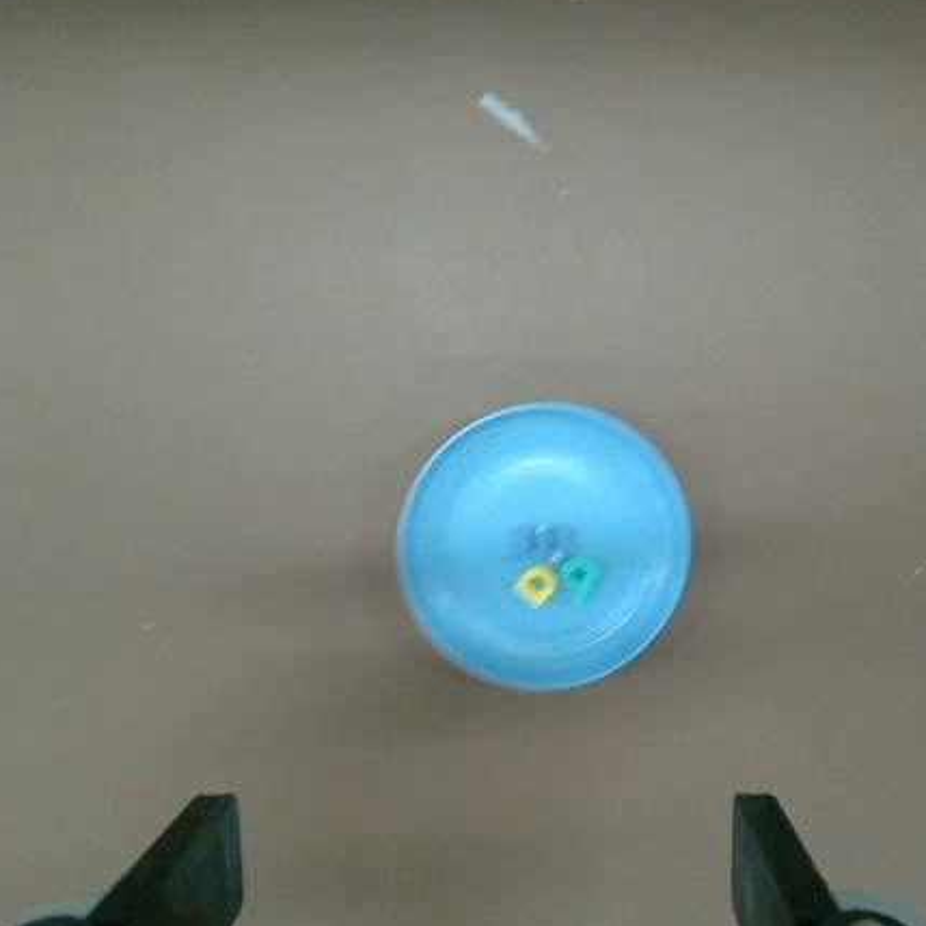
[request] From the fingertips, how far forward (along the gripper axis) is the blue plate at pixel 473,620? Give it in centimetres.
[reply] The along-axis distance from the fingertips to the blue plate at pixel 473,620 works out to 41.7 centimetres.
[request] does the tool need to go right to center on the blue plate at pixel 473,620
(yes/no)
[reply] no
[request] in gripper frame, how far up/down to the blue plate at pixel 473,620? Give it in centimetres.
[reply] The up/down move of the end effector in its own frame that lines it up with the blue plate at pixel 473,620 is 6.1 centimetres down.
